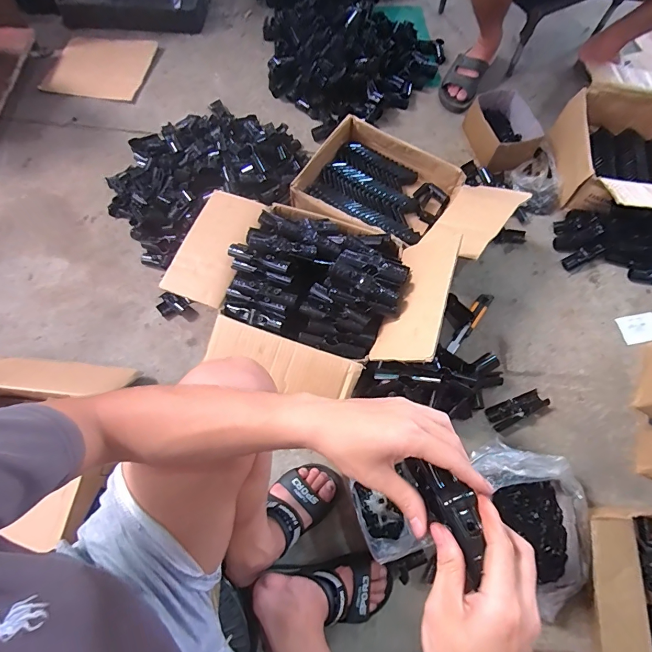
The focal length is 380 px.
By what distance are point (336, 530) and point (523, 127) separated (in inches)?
46.99

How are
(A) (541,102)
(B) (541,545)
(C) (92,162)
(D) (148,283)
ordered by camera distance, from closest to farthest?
(B) (541,545), (D) (148,283), (C) (92,162), (A) (541,102)

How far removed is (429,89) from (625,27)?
0.538 metres

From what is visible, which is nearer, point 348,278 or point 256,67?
point 348,278

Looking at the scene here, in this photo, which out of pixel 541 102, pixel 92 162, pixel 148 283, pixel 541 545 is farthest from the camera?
pixel 541 102

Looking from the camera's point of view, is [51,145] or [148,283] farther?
[51,145]

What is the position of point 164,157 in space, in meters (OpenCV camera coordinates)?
(-0.409, -0.426, 0.961)

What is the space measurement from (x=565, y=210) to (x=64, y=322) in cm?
127.7

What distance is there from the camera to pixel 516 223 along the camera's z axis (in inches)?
39.19

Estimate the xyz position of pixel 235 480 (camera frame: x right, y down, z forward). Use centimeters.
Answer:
(-10.8, 18.3, 45.2)

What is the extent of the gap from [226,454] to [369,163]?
851 millimetres

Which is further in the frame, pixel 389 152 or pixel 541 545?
pixel 389 152

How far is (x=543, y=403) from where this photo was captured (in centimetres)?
81.5

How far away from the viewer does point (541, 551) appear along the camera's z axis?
68.8 cm

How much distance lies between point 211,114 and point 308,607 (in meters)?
1.203

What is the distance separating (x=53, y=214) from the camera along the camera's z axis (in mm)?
972

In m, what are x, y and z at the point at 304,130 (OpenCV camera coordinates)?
(-0.064, -0.581, 1.128)

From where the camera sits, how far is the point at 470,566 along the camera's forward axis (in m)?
0.307

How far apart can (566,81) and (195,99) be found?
3.763ft

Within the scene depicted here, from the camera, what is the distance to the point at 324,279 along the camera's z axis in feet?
2.461

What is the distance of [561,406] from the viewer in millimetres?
827

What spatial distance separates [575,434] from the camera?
0.806m

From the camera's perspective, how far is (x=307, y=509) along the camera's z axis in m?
0.710
